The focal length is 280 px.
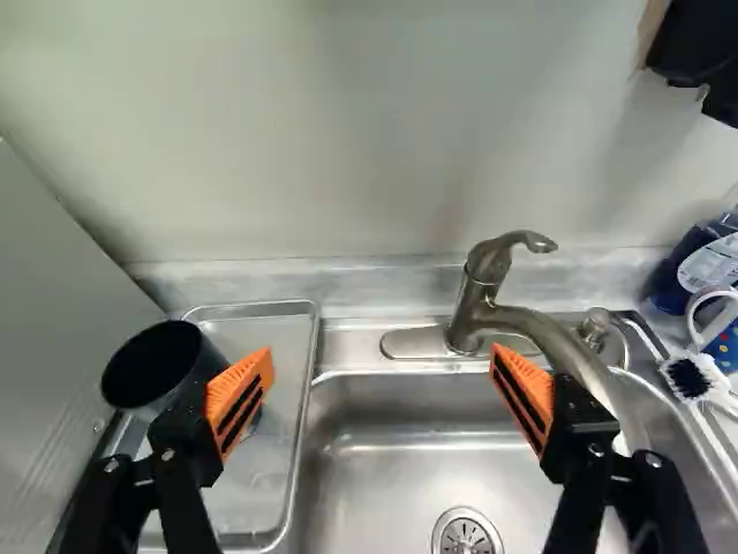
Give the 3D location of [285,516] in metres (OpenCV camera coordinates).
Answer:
(-0.099, 0.239, 0.287)

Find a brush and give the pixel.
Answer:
(691, 374)

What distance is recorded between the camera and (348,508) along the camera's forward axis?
464 millimetres

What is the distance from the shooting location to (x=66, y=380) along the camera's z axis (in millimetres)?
302

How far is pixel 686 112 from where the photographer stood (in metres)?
0.295

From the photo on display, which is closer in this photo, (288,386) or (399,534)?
(288,386)

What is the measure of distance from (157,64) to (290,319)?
0.356 meters

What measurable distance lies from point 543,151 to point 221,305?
0.534 metres

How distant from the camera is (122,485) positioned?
96 mm

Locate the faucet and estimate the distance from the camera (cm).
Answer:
(467, 317), 36.0 cm

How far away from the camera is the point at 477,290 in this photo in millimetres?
326

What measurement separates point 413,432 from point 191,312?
17.91 inches

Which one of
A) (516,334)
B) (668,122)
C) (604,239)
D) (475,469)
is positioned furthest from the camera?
(475,469)

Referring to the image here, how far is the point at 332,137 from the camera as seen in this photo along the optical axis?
317mm

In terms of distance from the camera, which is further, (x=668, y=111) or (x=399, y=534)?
(x=399, y=534)

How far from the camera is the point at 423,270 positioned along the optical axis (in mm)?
442

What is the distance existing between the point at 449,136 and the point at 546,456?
317 mm

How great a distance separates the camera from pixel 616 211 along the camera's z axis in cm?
39.4

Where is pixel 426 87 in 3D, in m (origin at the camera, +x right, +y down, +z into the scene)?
(0.047, -0.206, 0.281)
